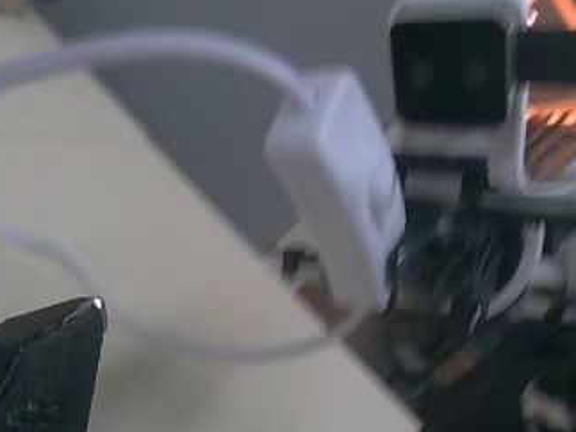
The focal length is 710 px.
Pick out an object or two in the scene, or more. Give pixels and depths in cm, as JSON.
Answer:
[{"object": "switch", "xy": [337, 191], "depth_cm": 14.4}]

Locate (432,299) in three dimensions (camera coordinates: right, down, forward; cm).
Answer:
(5.1, 2.9, 24.8)

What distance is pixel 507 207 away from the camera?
25.4 centimetres

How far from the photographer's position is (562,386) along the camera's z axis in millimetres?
327

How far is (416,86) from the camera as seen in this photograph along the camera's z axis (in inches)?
9.89

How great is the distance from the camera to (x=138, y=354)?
380mm

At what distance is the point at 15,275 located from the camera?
0.346 m

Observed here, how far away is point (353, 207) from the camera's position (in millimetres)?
146

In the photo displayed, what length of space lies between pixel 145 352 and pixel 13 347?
0.324 metres

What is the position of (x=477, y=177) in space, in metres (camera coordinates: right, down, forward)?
(0.069, -0.014, 0.257)

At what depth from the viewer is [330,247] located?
0.156m

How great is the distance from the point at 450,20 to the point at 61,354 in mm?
190

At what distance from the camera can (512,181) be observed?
0.259m

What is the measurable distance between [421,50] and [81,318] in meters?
0.183
